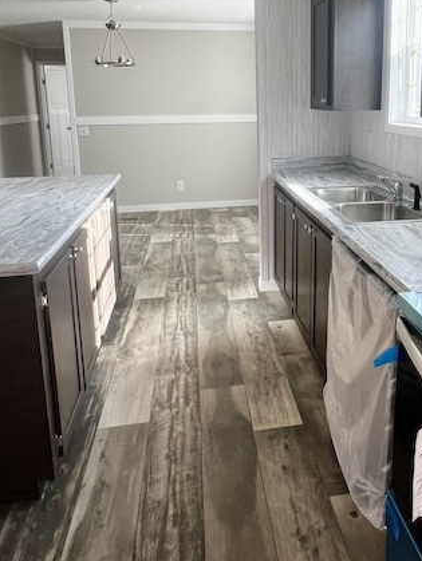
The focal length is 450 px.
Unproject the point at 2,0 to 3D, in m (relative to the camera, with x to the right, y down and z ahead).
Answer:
(-2.10, -2.85, 4.35)

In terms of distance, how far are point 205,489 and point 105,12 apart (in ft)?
16.6

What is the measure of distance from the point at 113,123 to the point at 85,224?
398 cm

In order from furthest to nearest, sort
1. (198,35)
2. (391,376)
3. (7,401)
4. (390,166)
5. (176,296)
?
(198,35), (176,296), (390,166), (7,401), (391,376)

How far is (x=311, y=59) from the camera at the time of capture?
9.61ft

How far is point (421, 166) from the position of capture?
2.26 metres

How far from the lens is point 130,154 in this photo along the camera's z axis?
19.9ft

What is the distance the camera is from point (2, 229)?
6.84 feet

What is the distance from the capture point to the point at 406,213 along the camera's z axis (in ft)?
7.25

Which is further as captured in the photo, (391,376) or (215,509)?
(215,509)

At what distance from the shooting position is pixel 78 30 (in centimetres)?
548

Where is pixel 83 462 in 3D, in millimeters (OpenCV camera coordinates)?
(-501, 711, 2203)

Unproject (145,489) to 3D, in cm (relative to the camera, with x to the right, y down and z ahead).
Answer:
(-22, 76, 203)

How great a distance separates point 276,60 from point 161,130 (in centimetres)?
325

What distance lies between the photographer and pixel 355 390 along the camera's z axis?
5.58ft

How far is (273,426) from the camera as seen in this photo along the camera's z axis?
2244mm

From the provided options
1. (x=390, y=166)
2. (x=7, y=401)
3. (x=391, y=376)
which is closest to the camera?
(x=391, y=376)

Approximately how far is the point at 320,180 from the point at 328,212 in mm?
892

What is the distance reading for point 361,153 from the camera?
3.09m

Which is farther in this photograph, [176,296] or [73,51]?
[73,51]

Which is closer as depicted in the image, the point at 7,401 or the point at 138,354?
the point at 7,401

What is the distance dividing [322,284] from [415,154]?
938mm

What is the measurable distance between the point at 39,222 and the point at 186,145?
423 centimetres
